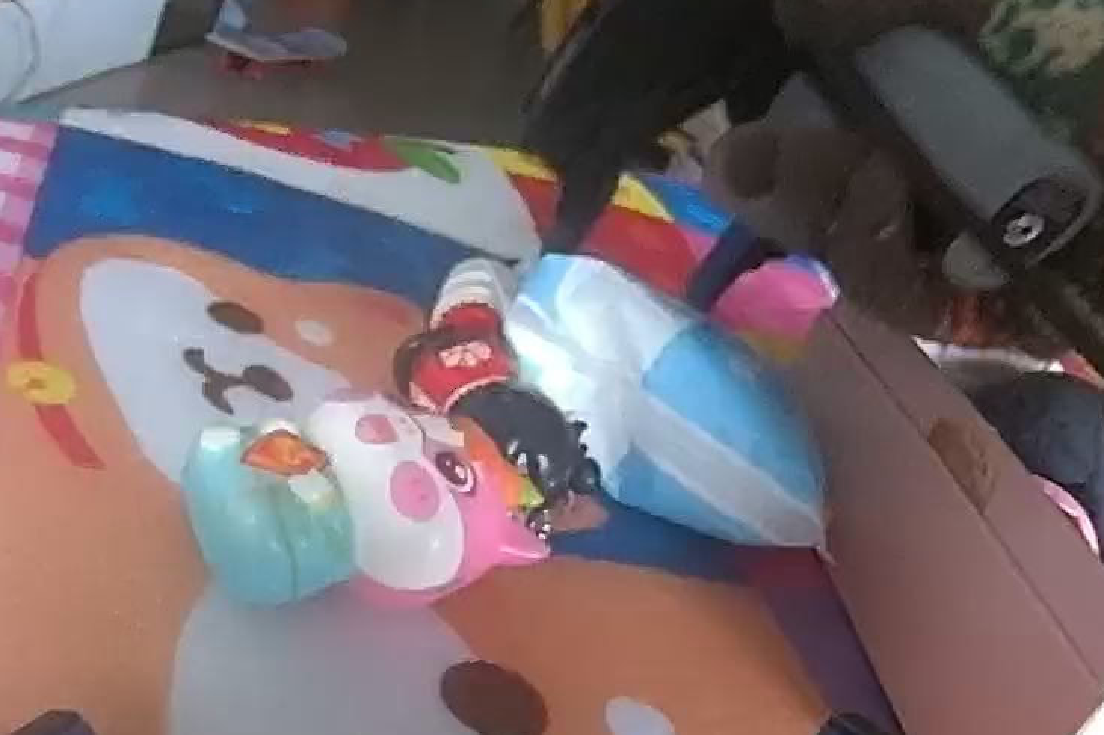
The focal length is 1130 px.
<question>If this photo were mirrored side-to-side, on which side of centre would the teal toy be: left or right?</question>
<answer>right</answer>
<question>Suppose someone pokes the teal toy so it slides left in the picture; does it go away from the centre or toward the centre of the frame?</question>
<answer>away from the centre</answer>
